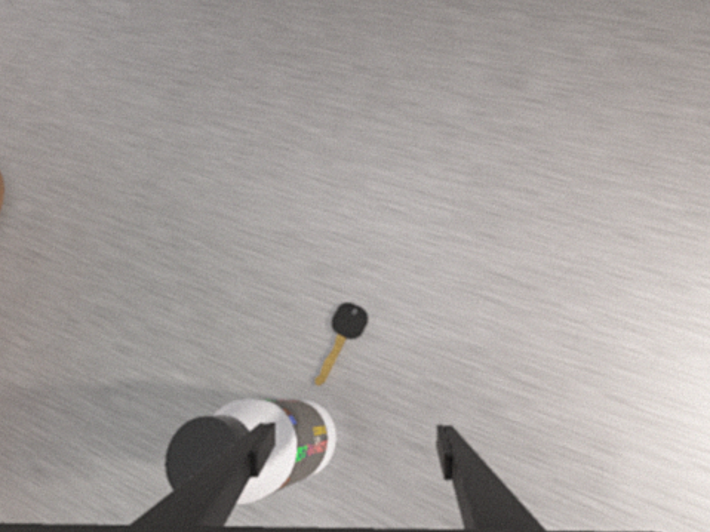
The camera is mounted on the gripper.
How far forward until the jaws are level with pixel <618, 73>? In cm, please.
14.7 cm.

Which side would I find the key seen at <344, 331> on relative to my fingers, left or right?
Left.

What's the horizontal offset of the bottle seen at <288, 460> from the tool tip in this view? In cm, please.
3.2 cm left.

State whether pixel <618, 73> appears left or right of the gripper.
Right.

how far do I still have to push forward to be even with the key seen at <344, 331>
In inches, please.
4.7 in.

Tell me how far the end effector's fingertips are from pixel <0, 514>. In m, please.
0.280 m.

